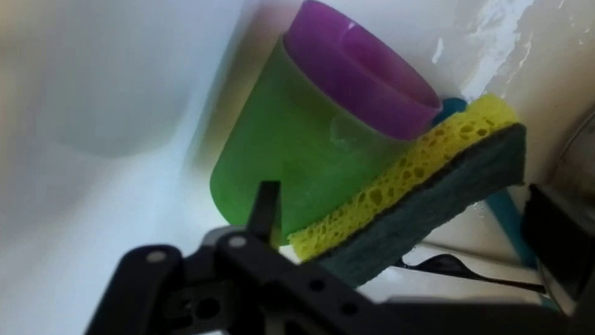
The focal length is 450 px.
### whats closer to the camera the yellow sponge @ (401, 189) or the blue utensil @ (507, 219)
The yellow sponge.

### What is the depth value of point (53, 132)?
237 mm.

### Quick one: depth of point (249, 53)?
226 mm.

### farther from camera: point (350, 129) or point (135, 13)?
Point (135, 13).

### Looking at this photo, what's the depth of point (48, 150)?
241 mm.

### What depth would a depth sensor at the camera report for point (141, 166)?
241 mm.

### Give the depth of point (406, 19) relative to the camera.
224 mm.

